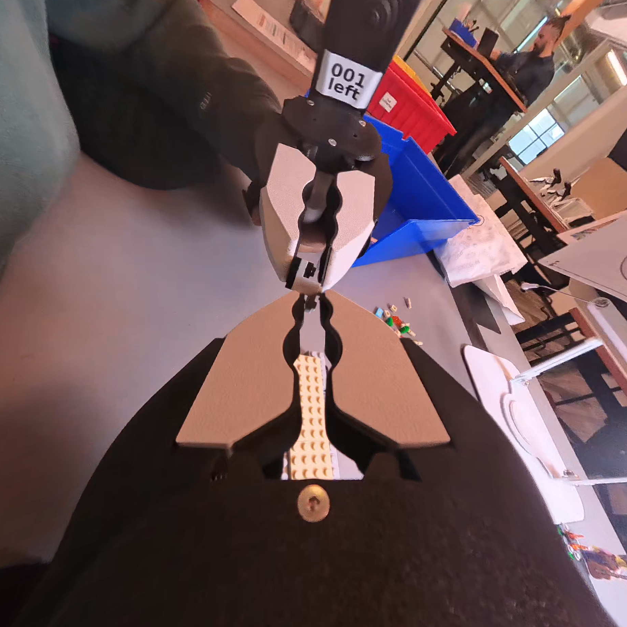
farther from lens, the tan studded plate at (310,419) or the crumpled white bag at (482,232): crumpled white bag
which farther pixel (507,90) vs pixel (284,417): pixel (507,90)
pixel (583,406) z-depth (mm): 2674
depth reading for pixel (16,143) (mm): 133
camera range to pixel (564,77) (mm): 4155
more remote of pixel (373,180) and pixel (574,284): pixel (574,284)
